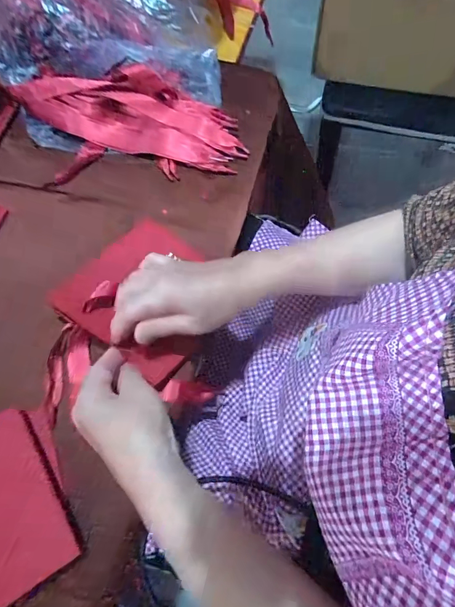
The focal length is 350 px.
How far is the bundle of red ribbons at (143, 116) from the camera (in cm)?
45.0
